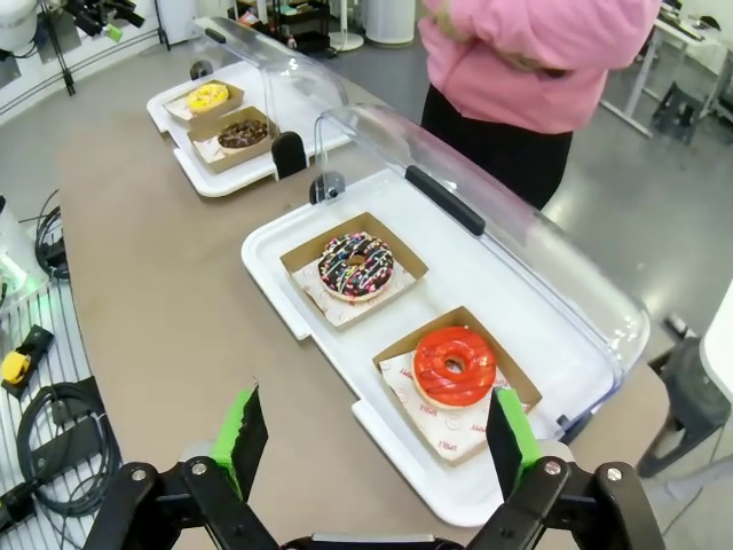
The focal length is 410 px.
**Camera-to-spot at (684, 139) range? Answer in a sentence.**
That's 2.51 meters.

**Distance of the spot at (641, 85) from the lens? Answer in a sentence.**
It's about 2.34 meters away.

**From this vantage point, how far off is the spot at (210, 206)? Tell me briefly.**
0.62 meters or so.

**Q: distance between the spot at (684, 139) and the spot at (281, 353)? Tell me briefly.**
Roughly 3.59 meters.

